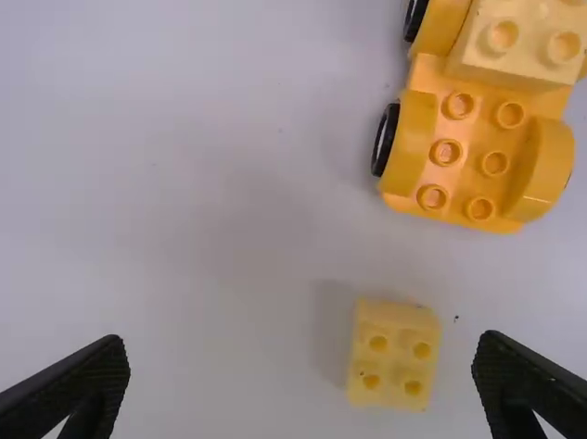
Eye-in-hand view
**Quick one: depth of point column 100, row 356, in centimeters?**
8.3cm

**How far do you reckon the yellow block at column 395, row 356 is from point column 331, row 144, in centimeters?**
8.7cm

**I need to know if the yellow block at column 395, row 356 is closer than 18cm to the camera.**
Yep

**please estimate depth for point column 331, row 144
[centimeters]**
14.7cm

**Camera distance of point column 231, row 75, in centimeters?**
14.6cm

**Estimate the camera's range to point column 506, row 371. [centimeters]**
7.9cm

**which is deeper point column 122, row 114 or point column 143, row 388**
Point column 143, row 388

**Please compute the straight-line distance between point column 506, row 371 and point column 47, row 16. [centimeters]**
20.3cm

